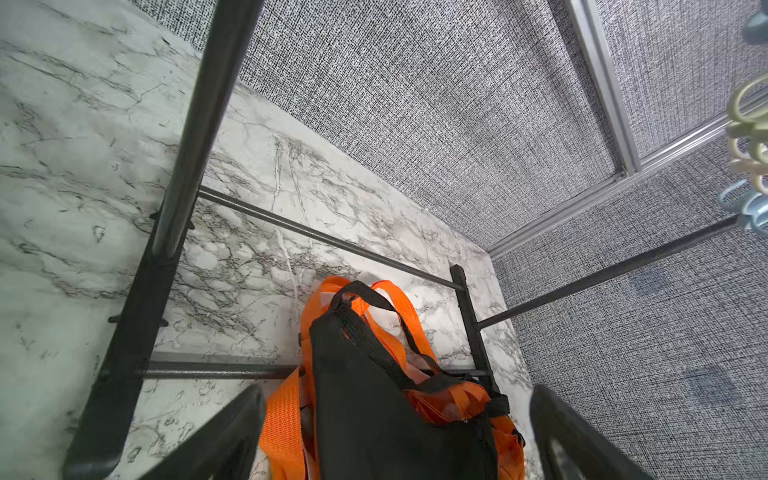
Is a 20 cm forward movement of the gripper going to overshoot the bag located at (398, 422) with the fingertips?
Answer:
yes
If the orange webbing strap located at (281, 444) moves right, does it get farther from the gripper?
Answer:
no
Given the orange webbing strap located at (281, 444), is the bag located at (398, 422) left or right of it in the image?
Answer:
right
